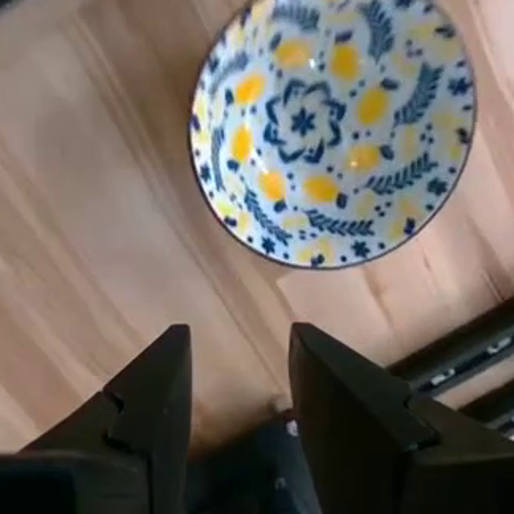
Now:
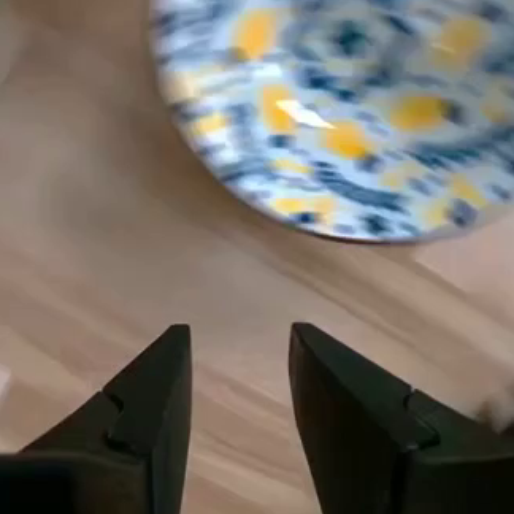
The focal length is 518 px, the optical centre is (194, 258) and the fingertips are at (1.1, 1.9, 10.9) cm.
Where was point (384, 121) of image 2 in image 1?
[298, 183]
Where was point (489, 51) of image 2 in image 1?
[373, 173]
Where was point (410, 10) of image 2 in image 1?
[344, 123]
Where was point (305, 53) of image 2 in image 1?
[272, 116]
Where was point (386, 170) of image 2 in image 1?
[286, 214]
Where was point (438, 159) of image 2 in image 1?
[320, 224]
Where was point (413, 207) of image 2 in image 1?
[292, 243]
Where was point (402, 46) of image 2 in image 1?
[329, 142]
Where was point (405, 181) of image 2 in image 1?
[295, 227]
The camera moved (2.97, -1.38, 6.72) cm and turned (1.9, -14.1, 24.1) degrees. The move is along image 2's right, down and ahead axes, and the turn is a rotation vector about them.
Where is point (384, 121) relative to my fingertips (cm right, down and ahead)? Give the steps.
Same point in image 1: (298, 183)
Lens distortion: small, but the point shifts too little to triangulate reliably
Depth ≈ 17.7 cm
Right of the camera = (x − centre x) × depth ÷ focal length = (384 − 194) × 17.7 ÷ 518 = 6.5 cm
Down from the camera = (y − centre y) × depth ÷ focal length = (121 − 258) × 17.7 ÷ 518 = -4.7 cm
From the fingertips = (right, down, depth) − fingertips = (6.5, -4.7, 17.7) − (1.1, 1.9, 10.9) = (5.4, -6.6, 6.8) cm
Between the fingers? no
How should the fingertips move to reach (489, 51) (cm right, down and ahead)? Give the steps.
Same point in image 1: (373, 173)
Lens distortion: small, but the point shifts too little to triangulate reliably
Depth ≈ 16.0 cm
Right of the camera = (x − centre x) × depth ÷ focal length = (489 − 194) × 16.0 ÷ 518 = 9.1 cm
Down from the camera = (y − centre y) × depth ÷ focal length = (51 − 258) × 16.0 ÷ 518 = -6.4 cm
From the fingertips = (right, down, depth) − fingertips = (9.1, -6.4, 16.0) − (1.1, 1.9, 10.9) = (8.0, -8.3, 5.1) cm
Between the fingers? no
